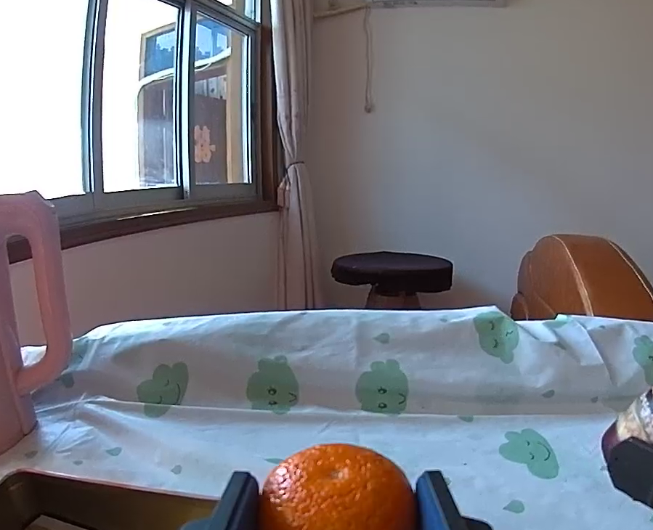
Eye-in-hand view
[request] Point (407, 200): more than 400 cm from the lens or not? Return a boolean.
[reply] False
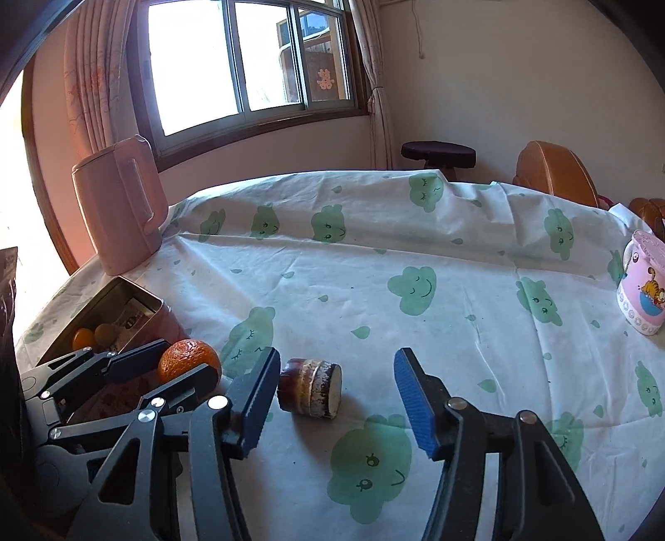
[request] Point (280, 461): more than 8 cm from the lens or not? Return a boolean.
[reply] True
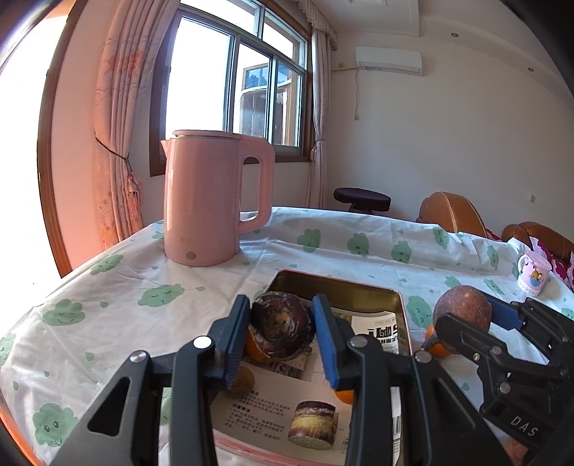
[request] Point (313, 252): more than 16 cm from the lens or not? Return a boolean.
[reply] True
